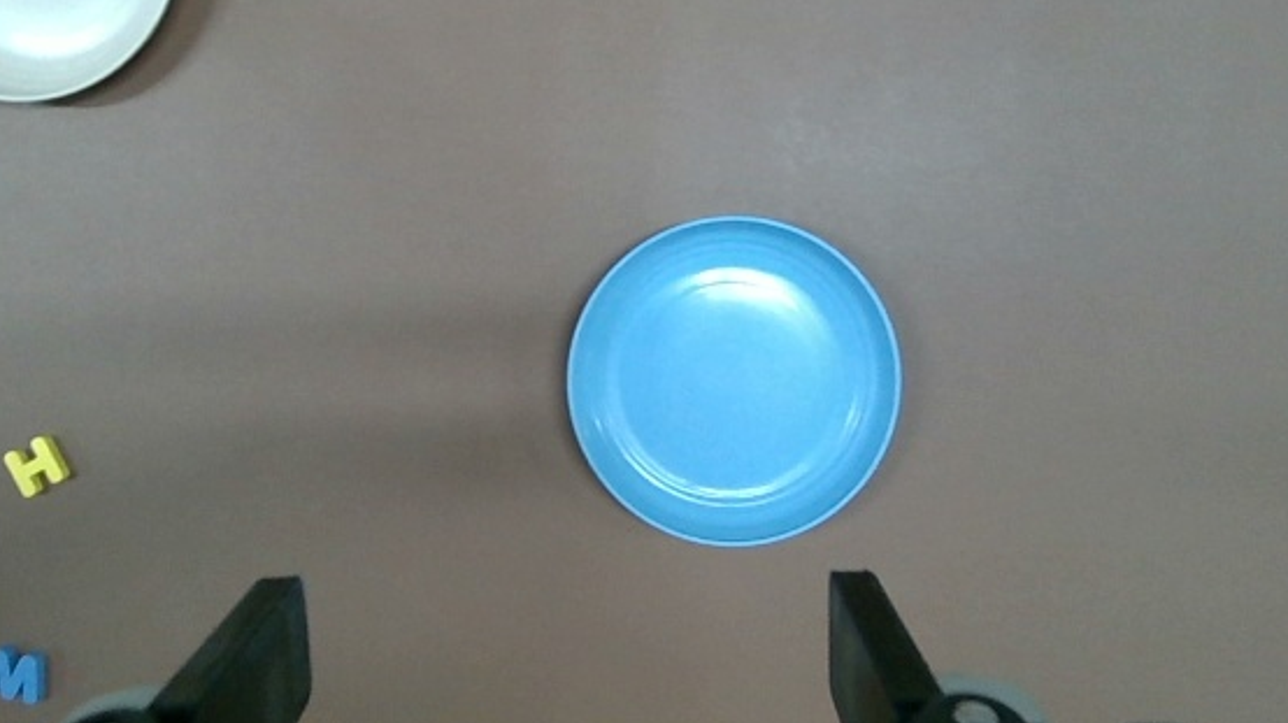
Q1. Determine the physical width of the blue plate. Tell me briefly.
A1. Just about 7.8 inches.

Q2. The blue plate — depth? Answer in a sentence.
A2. It's roughly 21.7 inches from the lens.

